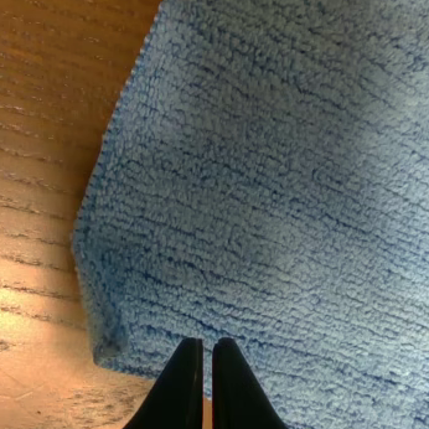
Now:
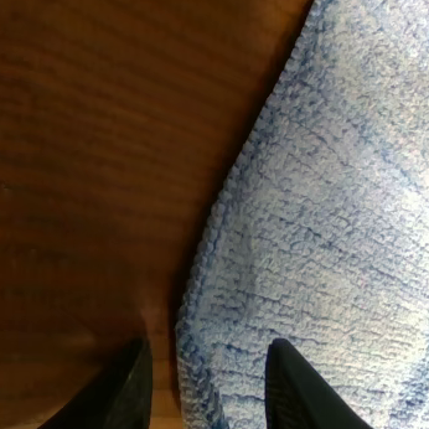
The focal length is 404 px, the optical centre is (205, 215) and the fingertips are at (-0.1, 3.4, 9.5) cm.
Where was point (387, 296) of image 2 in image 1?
[369, 259]
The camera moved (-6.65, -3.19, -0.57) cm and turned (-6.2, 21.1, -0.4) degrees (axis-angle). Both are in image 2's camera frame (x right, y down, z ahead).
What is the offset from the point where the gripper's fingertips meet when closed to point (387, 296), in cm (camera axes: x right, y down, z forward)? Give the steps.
Match in image 1: (369, 259)
Lens distortion: small
Without the rotation = (369, 259) rotated by (6.2, -21.1, 0.4) degrees = (211, 214)
Parallax in x = 211 - 387 = -176 px
Pixels from centre = 211 - 205 = 6 px
Depth = (focal length * move right - pixels from centre * move ahead) / parallax = (404 * (-6.65) - 6 * (-0.57)) / (-176) = (-2686.6 - (-3.42)) / (-176) = -2683.18 / (-176) = 15.2 cm
Right of the camera = (x - centre x) * depth / focal length = (387 - 205) * 15.2 / 404 = 6.8 cm
Down from the camera = (y - centre y) * depth / focal length = (296 - 215) * 15.2 / 404 = 3.0 cm
Offset = (right, down, depth) - fingertips = (6.8, 3.0, 15.2) - (-0.1, 3.4, 9.5) = (6.9, -0.4, 5.7) cm
Between the fingers? no
